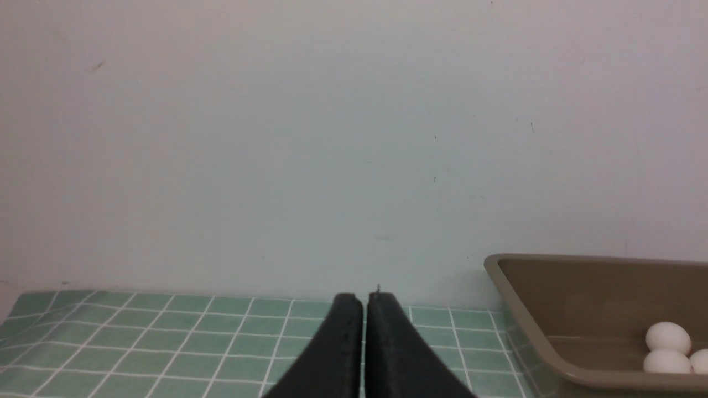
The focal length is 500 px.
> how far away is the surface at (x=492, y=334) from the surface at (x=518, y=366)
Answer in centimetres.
5.7 cm
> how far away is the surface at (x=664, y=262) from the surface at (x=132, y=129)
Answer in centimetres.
57.9 cm
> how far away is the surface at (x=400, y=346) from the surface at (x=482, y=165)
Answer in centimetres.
47.0 cm
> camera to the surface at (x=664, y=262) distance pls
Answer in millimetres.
539 mm
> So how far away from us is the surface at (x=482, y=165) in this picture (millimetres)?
535 mm
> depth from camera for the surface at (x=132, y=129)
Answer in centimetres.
51.6 cm
